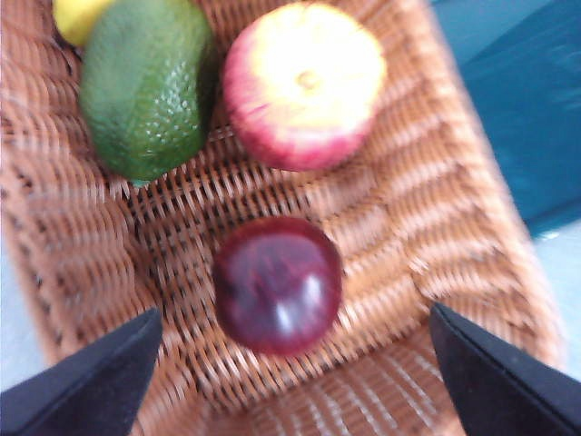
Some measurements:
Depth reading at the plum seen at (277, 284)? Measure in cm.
Roughly 15.7 centimeters from the viewpoint.
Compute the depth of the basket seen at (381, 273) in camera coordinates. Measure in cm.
The camera is 22.7 centimeters from the basket seen at (381, 273).
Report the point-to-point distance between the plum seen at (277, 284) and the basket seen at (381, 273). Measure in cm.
Roughly 8.9 centimeters.
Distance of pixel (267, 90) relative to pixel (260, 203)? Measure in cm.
Roughly 7.5 centimeters in a straight line.
